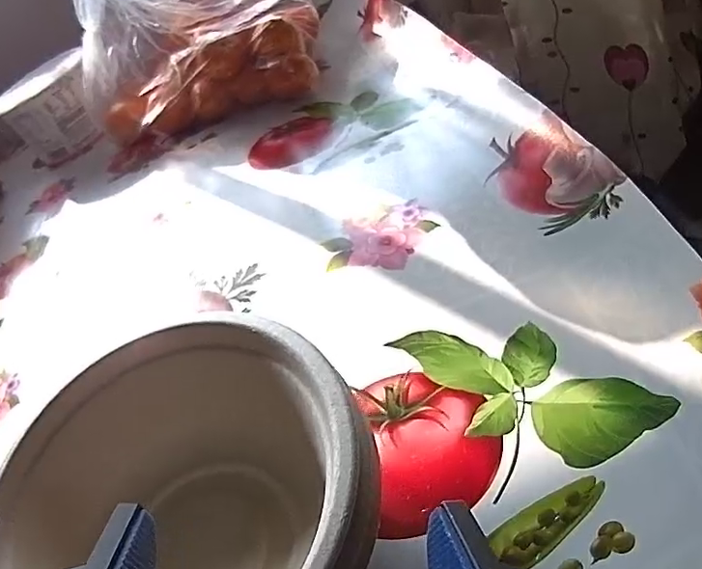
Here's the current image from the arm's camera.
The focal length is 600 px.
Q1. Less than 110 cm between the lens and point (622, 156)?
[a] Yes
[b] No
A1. [a]

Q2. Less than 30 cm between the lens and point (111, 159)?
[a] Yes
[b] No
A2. [b]

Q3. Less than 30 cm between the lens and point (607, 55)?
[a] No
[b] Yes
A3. [a]

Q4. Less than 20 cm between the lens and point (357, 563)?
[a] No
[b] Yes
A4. [b]

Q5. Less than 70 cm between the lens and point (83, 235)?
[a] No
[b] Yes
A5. [b]

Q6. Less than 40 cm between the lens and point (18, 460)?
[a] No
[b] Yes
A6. [b]

